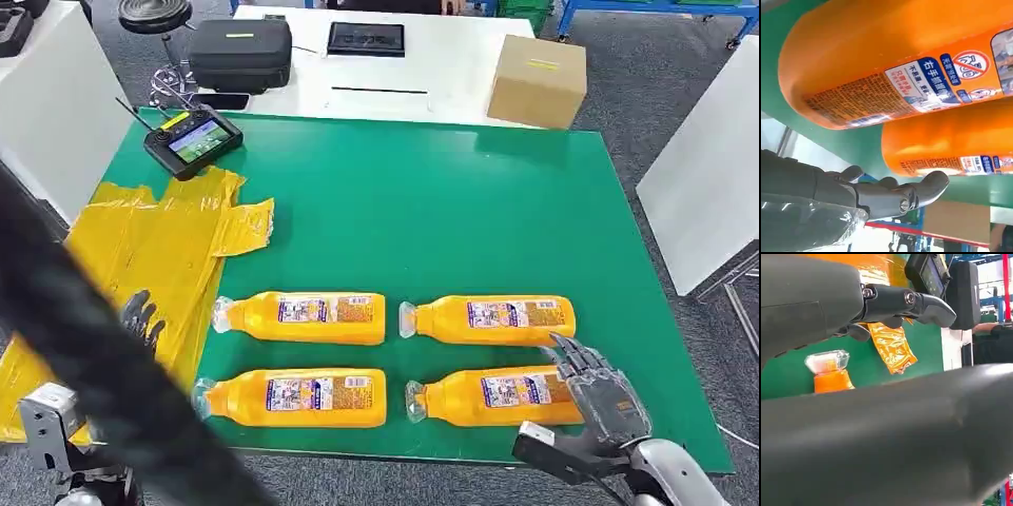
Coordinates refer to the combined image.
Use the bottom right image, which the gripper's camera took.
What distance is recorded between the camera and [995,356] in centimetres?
137.9

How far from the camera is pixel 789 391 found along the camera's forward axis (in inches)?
11.94

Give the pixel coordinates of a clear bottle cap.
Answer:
(826,361)

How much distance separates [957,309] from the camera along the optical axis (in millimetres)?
850

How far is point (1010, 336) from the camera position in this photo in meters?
1.357

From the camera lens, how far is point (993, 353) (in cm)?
138.3

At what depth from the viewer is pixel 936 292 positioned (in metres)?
0.653
